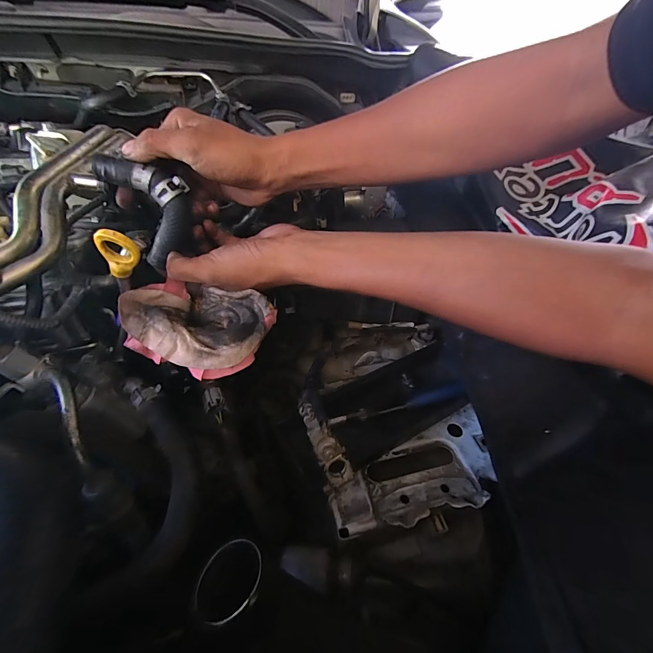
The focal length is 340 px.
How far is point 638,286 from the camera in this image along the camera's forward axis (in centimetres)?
22.0

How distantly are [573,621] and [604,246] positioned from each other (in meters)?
0.23

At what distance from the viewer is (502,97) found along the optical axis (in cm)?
26.2

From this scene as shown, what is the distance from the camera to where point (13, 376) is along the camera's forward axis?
26.2 centimetres

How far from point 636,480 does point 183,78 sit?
2.410 ft

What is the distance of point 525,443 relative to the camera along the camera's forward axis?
0.27 metres

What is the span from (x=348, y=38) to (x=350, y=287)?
0.65m

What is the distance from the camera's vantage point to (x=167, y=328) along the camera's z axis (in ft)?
0.89

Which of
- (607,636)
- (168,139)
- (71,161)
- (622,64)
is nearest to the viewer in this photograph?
(607,636)

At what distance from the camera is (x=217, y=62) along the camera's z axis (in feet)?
1.83

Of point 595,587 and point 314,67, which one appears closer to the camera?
point 595,587

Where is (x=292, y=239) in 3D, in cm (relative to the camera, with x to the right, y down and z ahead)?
(-3.1, -8.0, 31.0)

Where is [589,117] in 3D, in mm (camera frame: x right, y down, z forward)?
(200, -158, 257)

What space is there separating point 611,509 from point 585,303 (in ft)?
0.41

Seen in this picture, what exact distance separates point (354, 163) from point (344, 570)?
0.40 meters

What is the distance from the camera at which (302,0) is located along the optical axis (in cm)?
117.4

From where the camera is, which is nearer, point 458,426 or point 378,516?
point 378,516

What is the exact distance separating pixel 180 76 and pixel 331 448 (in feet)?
2.02

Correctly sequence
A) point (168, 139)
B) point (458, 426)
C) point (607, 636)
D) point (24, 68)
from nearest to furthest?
point (607, 636) < point (168, 139) < point (458, 426) < point (24, 68)

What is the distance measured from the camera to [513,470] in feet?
0.83

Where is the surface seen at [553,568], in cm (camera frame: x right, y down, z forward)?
(12.2, 13.0, 18.2)

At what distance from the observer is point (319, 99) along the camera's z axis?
65.9 cm

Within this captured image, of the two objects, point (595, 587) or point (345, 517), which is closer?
point (595, 587)
